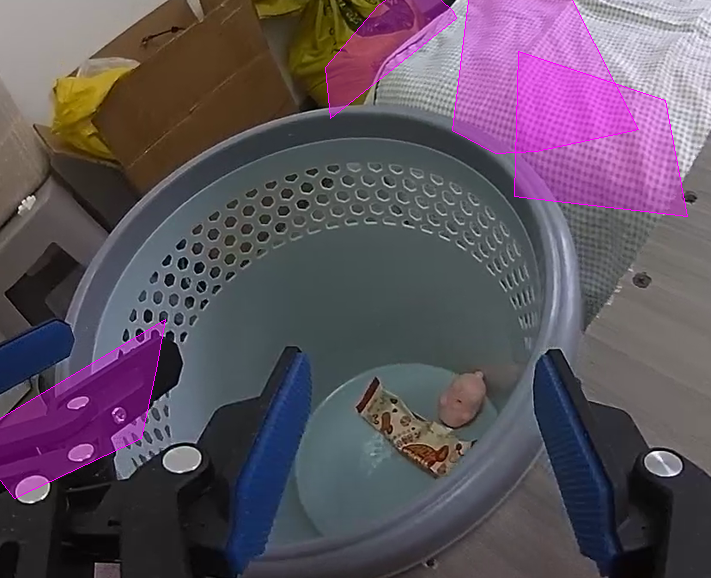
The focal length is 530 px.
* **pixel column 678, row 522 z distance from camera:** 2.4 inches
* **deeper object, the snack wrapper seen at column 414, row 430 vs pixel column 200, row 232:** The snack wrapper seen at column 414, row 430
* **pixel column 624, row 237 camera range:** 14.6 inches
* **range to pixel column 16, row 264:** 32.1 inches
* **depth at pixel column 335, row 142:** 12.5 inches
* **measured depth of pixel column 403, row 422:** 16.7 inches
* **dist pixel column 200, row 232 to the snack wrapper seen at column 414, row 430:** 8.9 inches
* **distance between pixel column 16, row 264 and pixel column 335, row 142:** 31.0 inches
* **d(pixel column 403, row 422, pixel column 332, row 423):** 2.6 inches
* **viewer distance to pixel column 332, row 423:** 17.8 inches
